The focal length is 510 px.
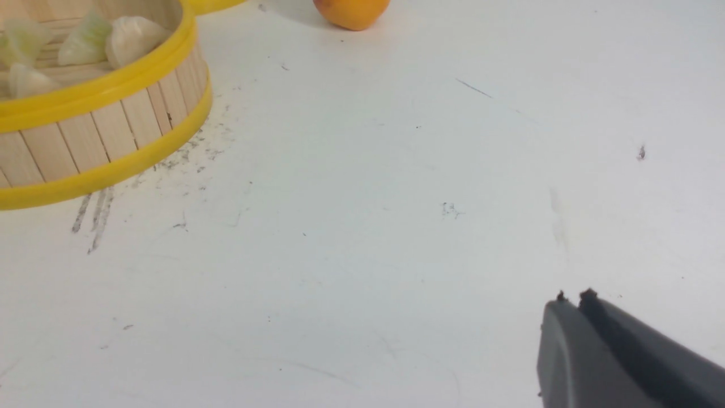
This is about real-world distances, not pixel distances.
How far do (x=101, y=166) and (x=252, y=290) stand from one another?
5.36 inches

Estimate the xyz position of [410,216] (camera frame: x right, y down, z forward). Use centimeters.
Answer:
(2.3, 0.2, 31.6)

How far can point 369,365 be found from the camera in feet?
0.79

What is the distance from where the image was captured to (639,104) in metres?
0.42

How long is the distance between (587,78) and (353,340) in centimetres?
33.1

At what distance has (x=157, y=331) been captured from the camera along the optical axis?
252 mm

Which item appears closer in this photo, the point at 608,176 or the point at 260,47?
the point at 608,176

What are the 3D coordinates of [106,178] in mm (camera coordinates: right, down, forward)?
(-169, -22, 327)

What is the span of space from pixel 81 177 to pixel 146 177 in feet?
0.12

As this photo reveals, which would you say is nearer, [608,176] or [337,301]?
[337,301]

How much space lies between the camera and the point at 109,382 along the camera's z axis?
23.2cm

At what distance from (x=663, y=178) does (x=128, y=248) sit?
0.34 meters

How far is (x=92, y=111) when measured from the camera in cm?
30.0

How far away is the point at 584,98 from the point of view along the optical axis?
421 mm

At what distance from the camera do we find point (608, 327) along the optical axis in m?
0.10

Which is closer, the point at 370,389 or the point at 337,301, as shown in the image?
the point at 370,389

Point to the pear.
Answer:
(351, 11)

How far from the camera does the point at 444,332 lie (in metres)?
0.25
